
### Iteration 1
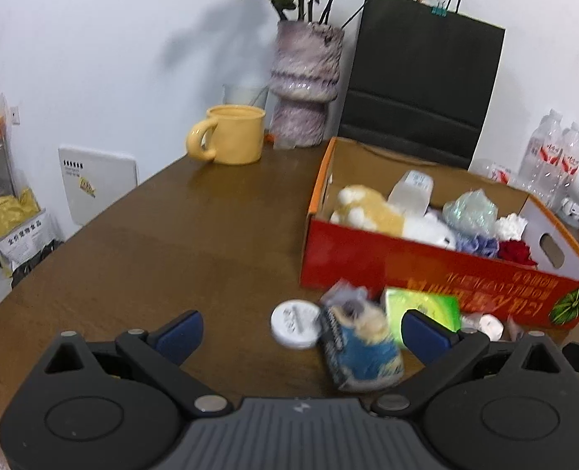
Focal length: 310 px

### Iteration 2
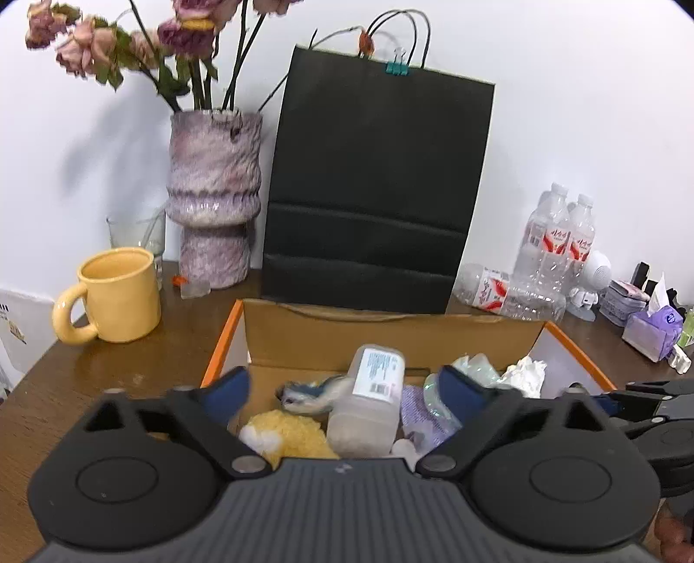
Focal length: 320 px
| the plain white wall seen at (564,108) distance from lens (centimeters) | 40.9 |
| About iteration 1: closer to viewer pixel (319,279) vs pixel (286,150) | pixel (319,279) |

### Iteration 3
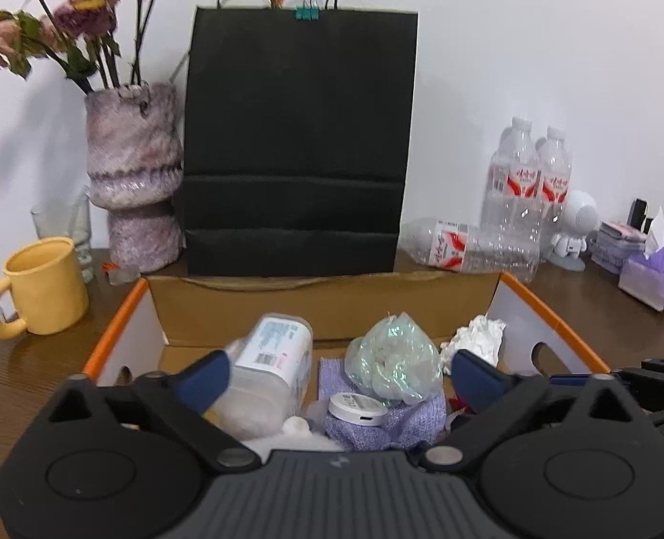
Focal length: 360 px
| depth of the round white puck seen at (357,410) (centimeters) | 21.5 |

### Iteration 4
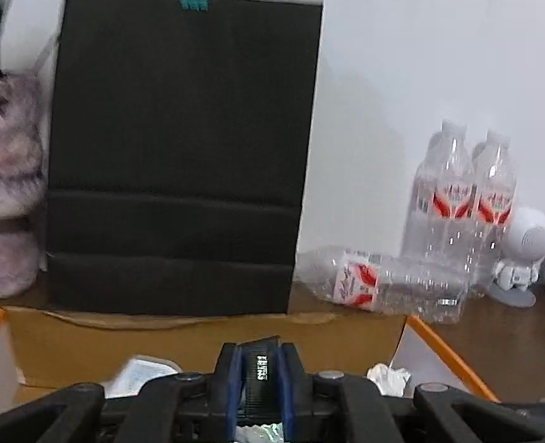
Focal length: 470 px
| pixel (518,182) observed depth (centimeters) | 62.2 |
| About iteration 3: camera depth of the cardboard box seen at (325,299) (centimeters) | 29.8 |
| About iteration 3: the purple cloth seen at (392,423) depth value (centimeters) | 21.4 |
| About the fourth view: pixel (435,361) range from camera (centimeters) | 33.2 |
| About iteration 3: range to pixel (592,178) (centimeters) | 52.0 |
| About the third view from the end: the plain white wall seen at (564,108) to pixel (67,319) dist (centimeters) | 77.2 |
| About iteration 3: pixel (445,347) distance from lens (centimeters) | 28.8 |
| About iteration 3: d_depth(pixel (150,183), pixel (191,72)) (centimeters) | 5.3 |
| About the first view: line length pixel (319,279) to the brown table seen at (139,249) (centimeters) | 17.7 |
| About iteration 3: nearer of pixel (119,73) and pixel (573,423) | pixel (573,423) |
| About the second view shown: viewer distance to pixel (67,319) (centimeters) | 23.3 |
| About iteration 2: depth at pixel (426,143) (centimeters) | 35.1 |
